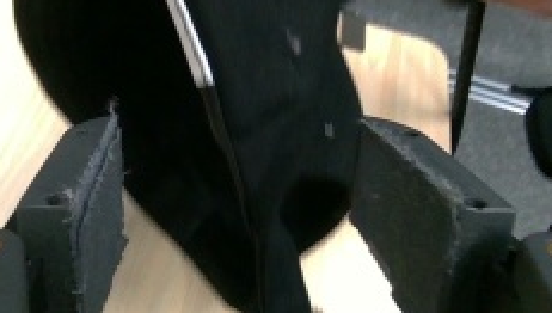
Prompt: Depth to point (409, 242), please. Answer in cm. No need to be exact.
Response: about 9 cm

Prompt: Who's farther from the camera here, point (87, 151) or point (113, 44)?
Response: point (113, 44)

Prompt: Distance from point (3, 44) to point (87, 151) (cm)? No need to be exact.
Response: about 35 cm

Prompt: How far away does point (77, 204) sit from the point where this was shot (cm)? No need to be exact.
Response: about 7 cm

